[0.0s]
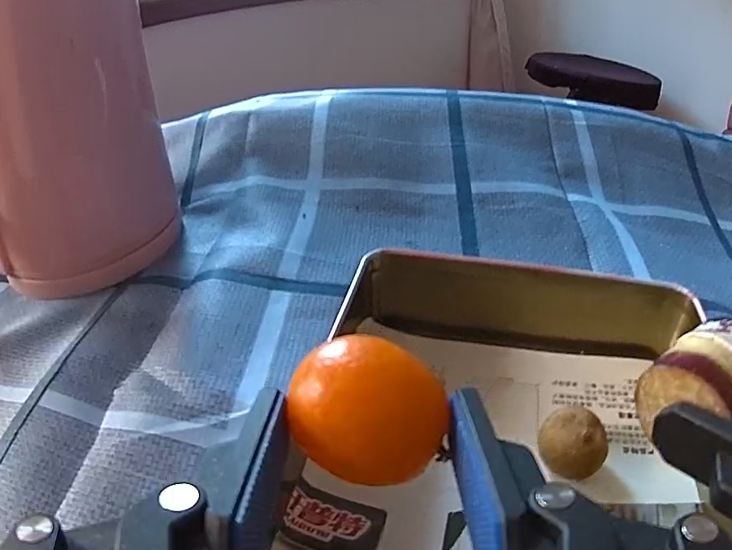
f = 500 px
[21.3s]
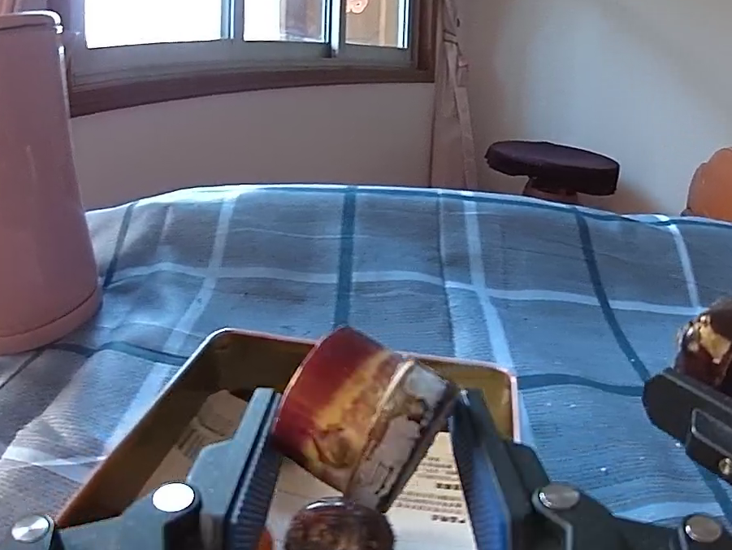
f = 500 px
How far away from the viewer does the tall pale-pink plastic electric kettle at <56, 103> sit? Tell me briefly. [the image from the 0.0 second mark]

Its depth is about 223mm.

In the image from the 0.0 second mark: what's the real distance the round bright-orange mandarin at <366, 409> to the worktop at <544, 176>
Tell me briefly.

I'd say 286mm.

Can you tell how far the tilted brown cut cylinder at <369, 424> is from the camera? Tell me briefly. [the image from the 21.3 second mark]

It's about 93mm away.

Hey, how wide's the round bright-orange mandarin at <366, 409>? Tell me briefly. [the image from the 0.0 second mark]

Roughly 38mm.

